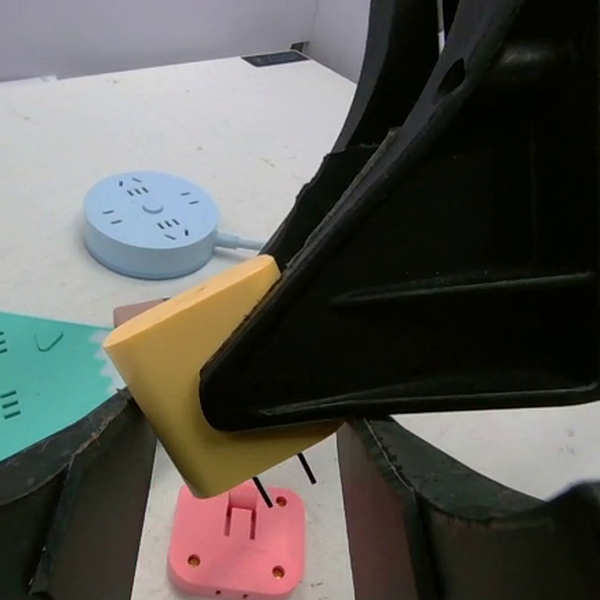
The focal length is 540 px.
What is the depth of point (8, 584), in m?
0.066
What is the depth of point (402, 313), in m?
0.108
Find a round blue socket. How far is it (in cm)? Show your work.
Pixel: (149, 221)
Endpoints: (86, 225), (217, 225)
Size in pixels = 217 - 86 = 131 px
Physical size ≈ 9.4 cm
Distance = focal length × physical size / size in pixels = 540 × 9.4 / 131 = 38.7 cm
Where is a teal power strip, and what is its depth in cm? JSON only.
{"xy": [24, 375], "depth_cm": 27.4}
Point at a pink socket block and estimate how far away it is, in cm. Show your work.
Pixel: (236, 548)
Endpoints: (173, 532), (304, 549)
Size in pixels = √((304 - 173)² + (549 - 532)²) = 132 px
Physical size ≈ 6.4 cm
Distance = focal length × physical size / size in pixels = 540 × 6.4 / 132 = 26.2 cm
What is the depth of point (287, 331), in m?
0.109
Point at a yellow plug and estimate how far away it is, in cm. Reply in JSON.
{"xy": [159, 351], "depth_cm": 11.5}
